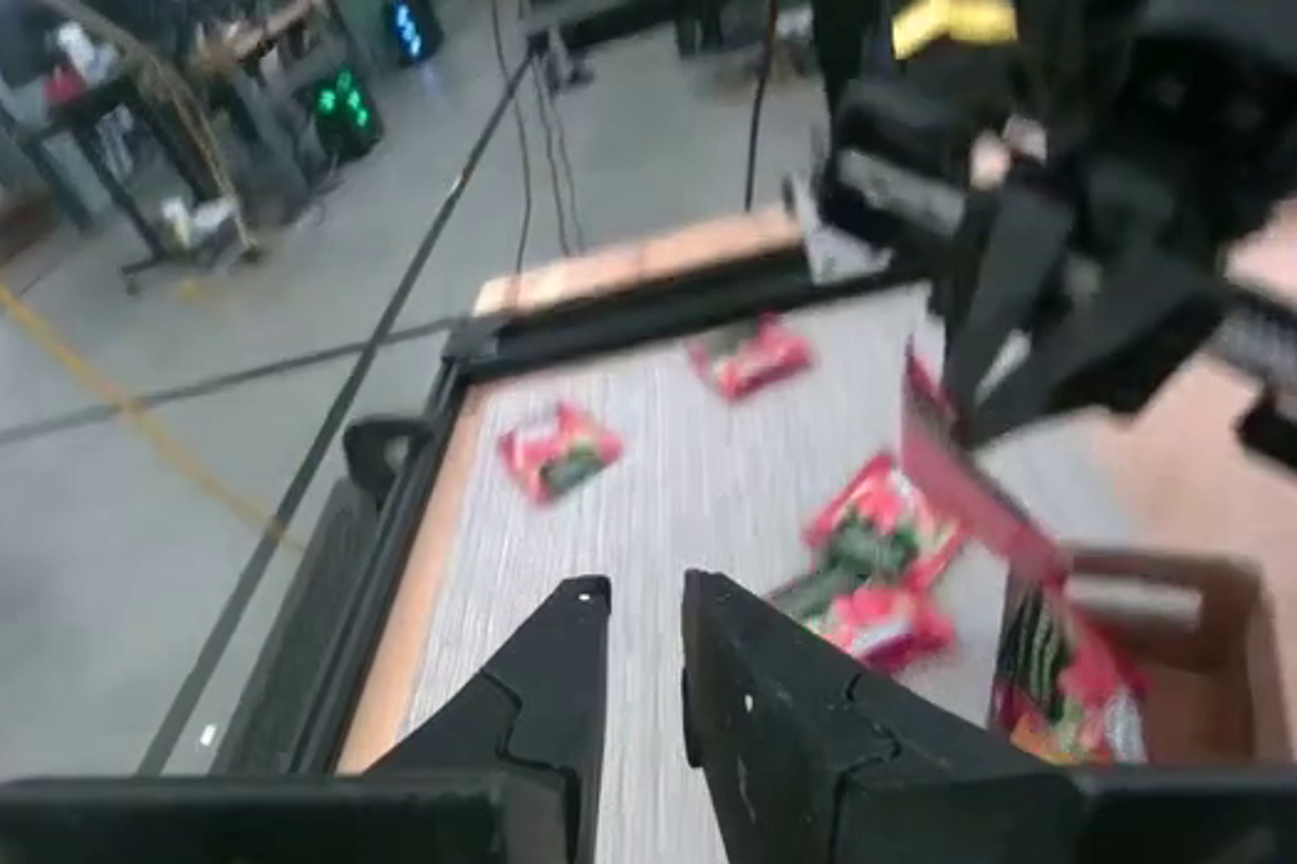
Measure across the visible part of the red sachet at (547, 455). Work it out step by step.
Real size ≈ 6.7 cm
Edges: (514, 475), (600, 426)
Size in pixels = √((600 - 514)² + (475 - 426)²) = 99 px
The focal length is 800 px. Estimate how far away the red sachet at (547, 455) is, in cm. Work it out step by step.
Distance from the camera = focal length × real size / size in pixels = 800 × 6.7 / 99 = 54.1 cm
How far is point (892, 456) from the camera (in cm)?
42.8
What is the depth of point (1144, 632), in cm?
30.2
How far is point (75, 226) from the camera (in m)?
5.263
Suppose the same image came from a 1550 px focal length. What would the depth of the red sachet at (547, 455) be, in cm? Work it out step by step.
Distance from the camera = focal length × real size / size in pixels = 1550 × 6.7 / 99 = 104.9 cm
